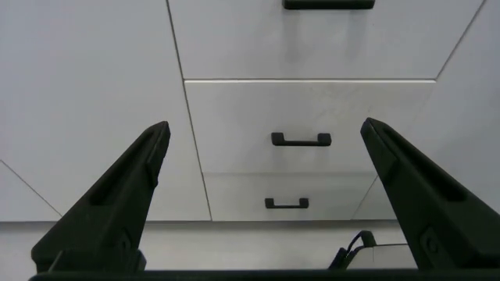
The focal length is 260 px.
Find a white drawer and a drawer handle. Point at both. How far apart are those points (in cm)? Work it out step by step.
White drawer: pixel (245, 39), depth ≈ 33.1 cm
Drawer handle: pixel (302, 205), depth ≈ 61.1 cm
Offset in the image plane ≈ 31.5 cm
Depth offset = 61.1 - 33.1 = 28.0 cm
Straight-line distance = √(offset in the image plane² + depth offset²) = √(31.5² + 28.0²) = 42.1 cm
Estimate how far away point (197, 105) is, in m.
0.409
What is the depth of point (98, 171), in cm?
53.0
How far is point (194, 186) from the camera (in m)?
0.567
